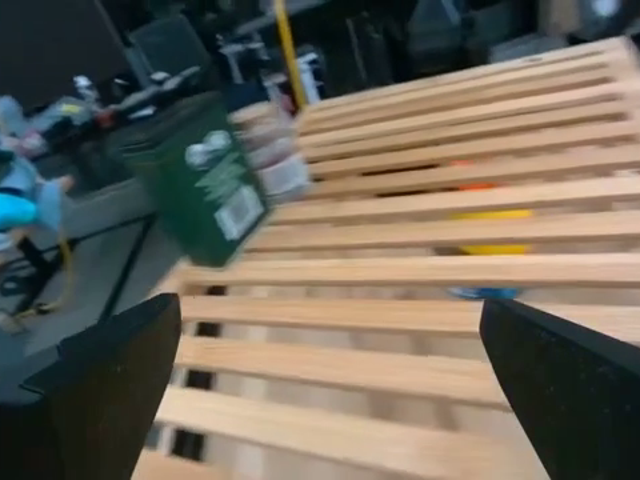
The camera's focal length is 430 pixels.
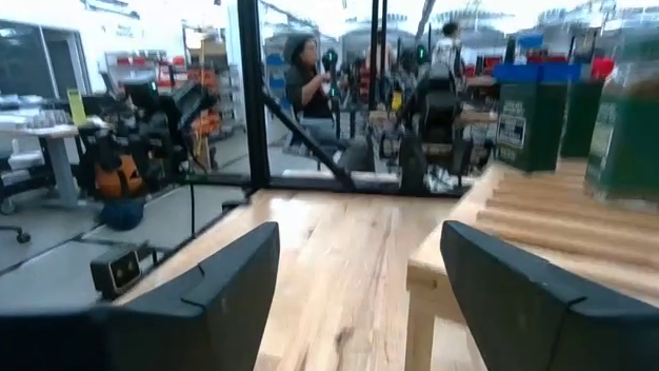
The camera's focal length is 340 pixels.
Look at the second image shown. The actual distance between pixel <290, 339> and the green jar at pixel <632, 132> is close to 327 millimetres.
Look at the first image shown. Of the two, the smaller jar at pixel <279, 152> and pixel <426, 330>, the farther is the smaller jar at pixel <279, 152>.
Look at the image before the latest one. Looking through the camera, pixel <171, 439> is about 153 millimetres away.
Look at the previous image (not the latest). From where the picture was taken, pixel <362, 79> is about 3157 millimetres away.
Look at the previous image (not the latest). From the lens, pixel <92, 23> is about 2738 millimetres away.
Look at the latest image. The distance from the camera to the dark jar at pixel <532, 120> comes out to 286 millimetres.
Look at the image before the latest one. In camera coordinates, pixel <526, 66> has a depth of 339 millimetres.
